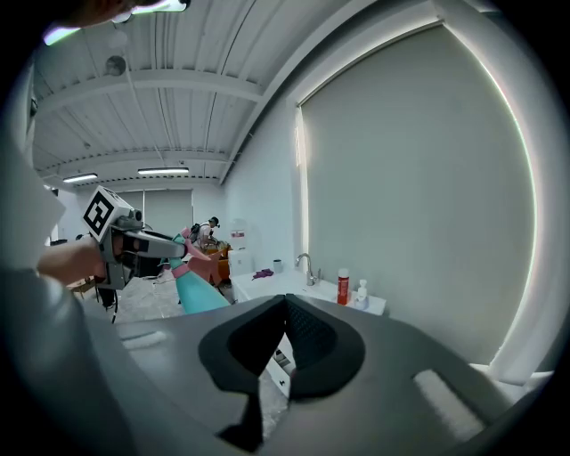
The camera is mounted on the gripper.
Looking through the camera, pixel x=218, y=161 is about two hundred ninety-one centimetres away.
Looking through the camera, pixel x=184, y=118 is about one hundred forty-six centimetres away.
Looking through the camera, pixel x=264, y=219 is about one hundred seventy-one centimetres away.
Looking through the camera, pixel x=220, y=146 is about two hundred fifty-seven centimetres away.
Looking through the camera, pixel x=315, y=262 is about one hundred twenty-one centimetres away.
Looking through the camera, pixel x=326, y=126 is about ninety-eight centimetres away.
